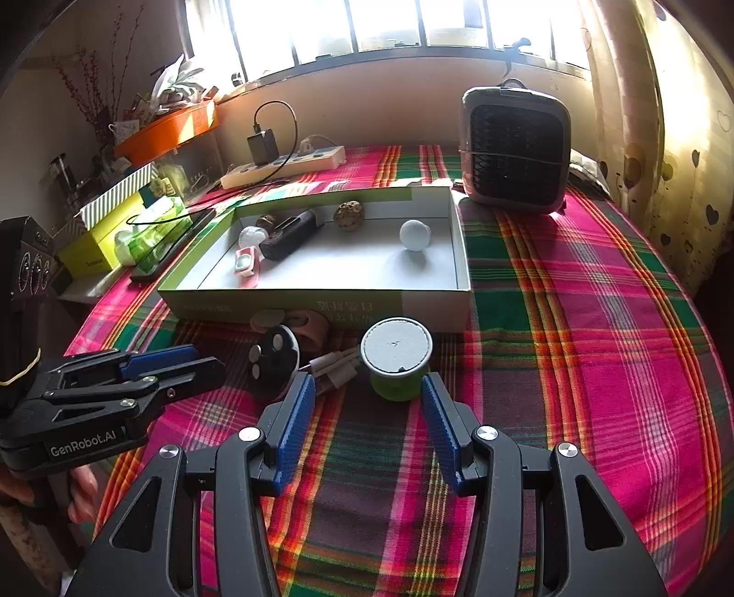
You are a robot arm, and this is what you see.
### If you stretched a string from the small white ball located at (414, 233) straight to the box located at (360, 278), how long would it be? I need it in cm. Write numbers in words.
Six centimetres.

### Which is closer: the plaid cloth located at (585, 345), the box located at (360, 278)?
The plaid cloth.

